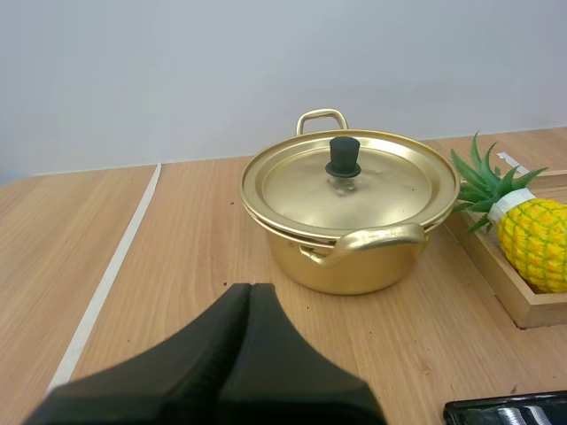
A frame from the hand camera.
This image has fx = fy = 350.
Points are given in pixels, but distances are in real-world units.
Straight-line distance, the spot at x=184, y=184 to the spot at x=458, y=243: 0.313 m.
In the real scene, the spot at x=414, y=384 and the spot at x=178, y=231 are separated by 0.251 m, point to point.
Of the spot at x=371, y=120 and the spot at x=458, y=243, the more remote from the camera is the spot at x=371, y=120.
Of the spot at x=184, y=184 and the spot at x=210, y=293, the more distant from the viewpoint is the spot at x=184, y=184.
Seen from the camera, the spot at x=480, y=289 lies at a depth of 0.264 m.
